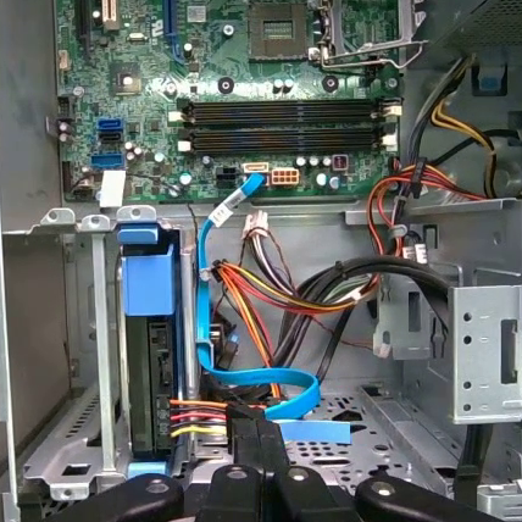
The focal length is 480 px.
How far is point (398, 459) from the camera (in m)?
0.267
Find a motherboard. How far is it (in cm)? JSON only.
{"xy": [196, 87], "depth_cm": 35.0}
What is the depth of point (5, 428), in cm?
20.8
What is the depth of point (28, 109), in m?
0.304
